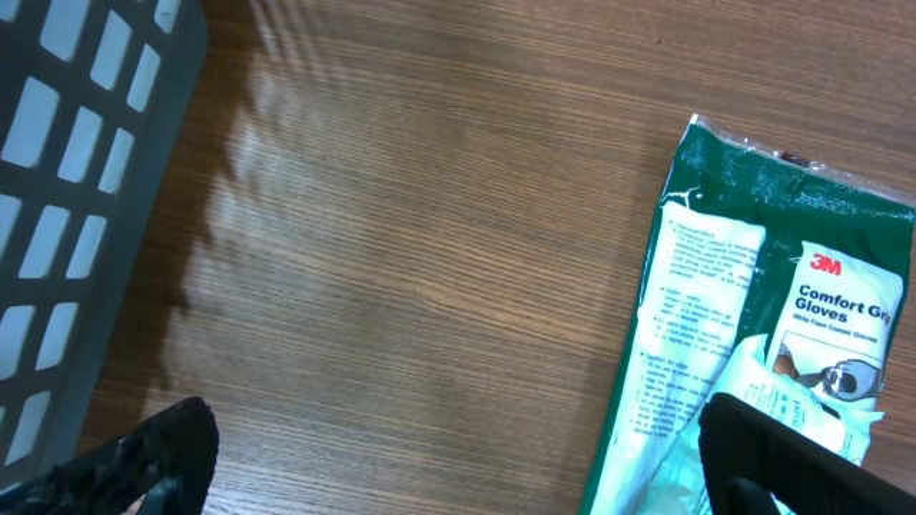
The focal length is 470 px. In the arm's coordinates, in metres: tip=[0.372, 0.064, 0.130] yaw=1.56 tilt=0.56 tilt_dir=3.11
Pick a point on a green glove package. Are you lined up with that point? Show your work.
Green glove package: pixel (777, 266)
Where the gripper would land: (453, 353)
Offset right in the picture ≈ 0.162 m
Offset up in the picture ≈ 0.046 m
Picture right, in the arm's axes = (cos(yaw), sin(yaw)) = (cos(1.56), sin(1.56)) = (0.011, 1.000)
Picture up, in the arm's axes = (-sin(yaw), cos(yaw)) = (-1.000, 0.011)
Move = offset right * picture right + offset up * picture up = 0.162 * (0.011, 1.000) + 0.046 * (-1.000, 0.011) = (-0.044, 0.163) m
New position = tip + move = (0.372, 0.064) + (-0.044, 0.163) = (0.328, 0.227) m
Distance to move = sqrt((-0.044)^2 + 0.163^2) = 0.169 m
Lined up (within 0.02 m)? 0.169 >= 0.02, so no
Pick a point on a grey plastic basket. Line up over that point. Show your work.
Grey plastic basket: pixel (100, 56)
Where the gripper would land: (453, 353)
Offset right in the picture ≈ -0.128 m
Offset up in the picture ≈ 0.112 m
Picture right, in the arm's axes = (cos(yaw), sin(yaw)) = (cos(1.56), sin(1.56)) = (0.011, 1.000)
Picture up, in the arm's axes = (-sin(yaw), cos(yaw)) = (-1.000, 0.011)
Move = offset right * picture right + offset up * picture up = -0.128 * (0.011, 1.000) + 0.112 * (-1.000, 0.011) = (-0.113, -0.127) m
New position = tip + move = (0.372, 0.064) + (-0.113, -0.127) = (0.259, -0.063) m
Distance to move = sqrt((-0.113)^2 + (-0.127)^2) = 0.170 m
Lined up before the move (within 0.02 m)? 0.170 >= 0.02, so no
